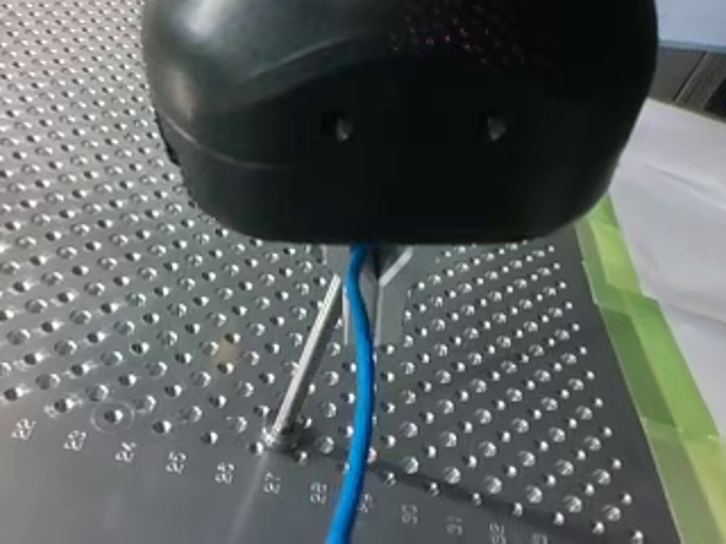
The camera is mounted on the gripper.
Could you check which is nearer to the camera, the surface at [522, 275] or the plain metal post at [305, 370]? The plain metal post at [305, 370]
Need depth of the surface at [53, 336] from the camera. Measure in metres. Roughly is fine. Approx. 0.30 m
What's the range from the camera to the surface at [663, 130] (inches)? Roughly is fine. Approx. 30 in
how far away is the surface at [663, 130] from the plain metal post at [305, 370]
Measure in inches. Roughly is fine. Approx. 25 in
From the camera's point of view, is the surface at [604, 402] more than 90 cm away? No
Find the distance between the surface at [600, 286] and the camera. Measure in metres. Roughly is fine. Approx. 0.47 m
